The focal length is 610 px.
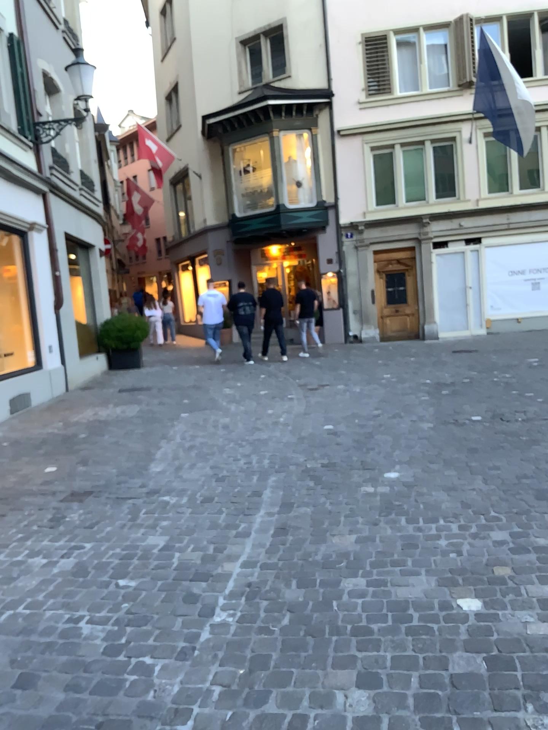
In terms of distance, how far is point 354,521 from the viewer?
3363 mm

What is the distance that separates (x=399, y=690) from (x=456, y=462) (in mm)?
2450

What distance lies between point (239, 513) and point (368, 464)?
3.80ft

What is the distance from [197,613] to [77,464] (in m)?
2.76

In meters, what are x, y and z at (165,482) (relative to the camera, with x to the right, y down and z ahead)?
(-0.77, 0.90, 4.41)

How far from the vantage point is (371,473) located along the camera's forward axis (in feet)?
13.8

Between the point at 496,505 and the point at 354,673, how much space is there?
164 centimetres

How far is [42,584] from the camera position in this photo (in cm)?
291

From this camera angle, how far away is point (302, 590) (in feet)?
8.67

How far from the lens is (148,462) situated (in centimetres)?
497

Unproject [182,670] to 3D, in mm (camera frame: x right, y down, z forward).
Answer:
(-318, 1107, 2170)

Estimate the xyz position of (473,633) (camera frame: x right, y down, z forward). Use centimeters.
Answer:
(72, 98, 219)

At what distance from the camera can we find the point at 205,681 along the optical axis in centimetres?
209

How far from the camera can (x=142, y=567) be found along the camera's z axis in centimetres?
302

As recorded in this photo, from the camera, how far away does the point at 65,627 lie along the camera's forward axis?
2.52 metres

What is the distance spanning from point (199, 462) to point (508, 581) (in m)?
2.85

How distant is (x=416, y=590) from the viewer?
8.31 ft
